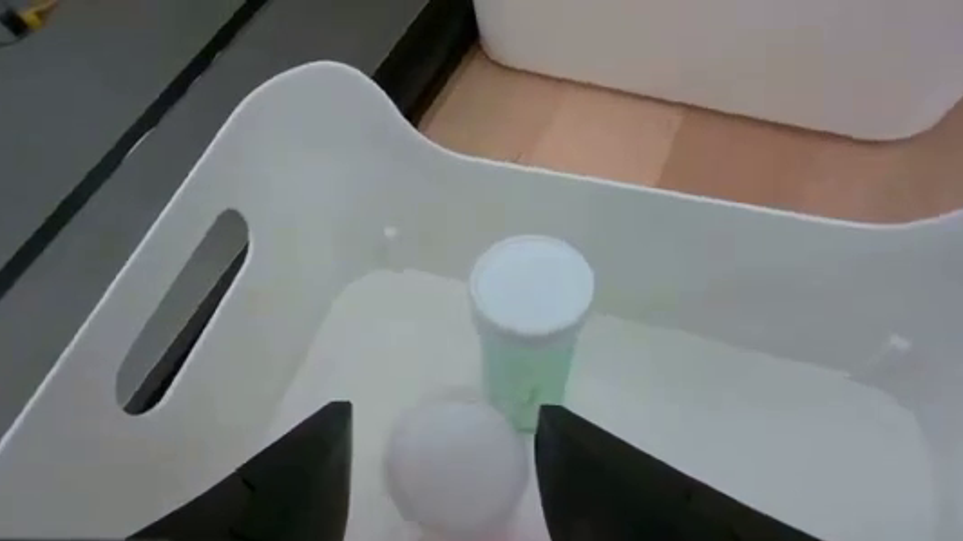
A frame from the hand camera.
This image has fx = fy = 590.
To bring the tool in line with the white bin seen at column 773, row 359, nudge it right.
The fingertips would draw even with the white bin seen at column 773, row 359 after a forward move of 64 millimeters.
